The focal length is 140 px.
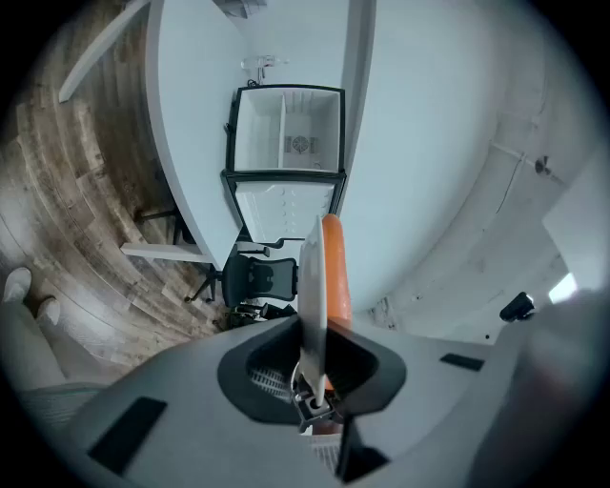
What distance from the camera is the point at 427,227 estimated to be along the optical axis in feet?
4.93

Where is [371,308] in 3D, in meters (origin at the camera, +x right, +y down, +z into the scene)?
(1.604, 1.564, 3.152)

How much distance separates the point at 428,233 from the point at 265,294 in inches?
86.60

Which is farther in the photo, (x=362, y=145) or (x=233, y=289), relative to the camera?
(x=233, y=289)

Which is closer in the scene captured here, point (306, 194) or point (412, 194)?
point (306, 194)

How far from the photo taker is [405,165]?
3.372 feet

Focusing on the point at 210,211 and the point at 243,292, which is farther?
the point at 243,292

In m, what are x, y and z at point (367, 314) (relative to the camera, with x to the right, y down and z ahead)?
(1.528, 1.722, 3.176)

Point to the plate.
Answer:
[312, 277]

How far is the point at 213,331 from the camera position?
1.37 m

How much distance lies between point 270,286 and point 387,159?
1.71 meters

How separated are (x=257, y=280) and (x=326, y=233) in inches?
62.84

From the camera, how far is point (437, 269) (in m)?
1.65

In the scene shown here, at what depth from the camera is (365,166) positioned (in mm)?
1067

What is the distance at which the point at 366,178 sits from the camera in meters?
1.15

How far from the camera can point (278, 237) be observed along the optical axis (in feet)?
2.43

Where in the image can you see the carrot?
[333, 268]

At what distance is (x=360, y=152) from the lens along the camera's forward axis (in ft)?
3.26

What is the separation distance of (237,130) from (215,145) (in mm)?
126
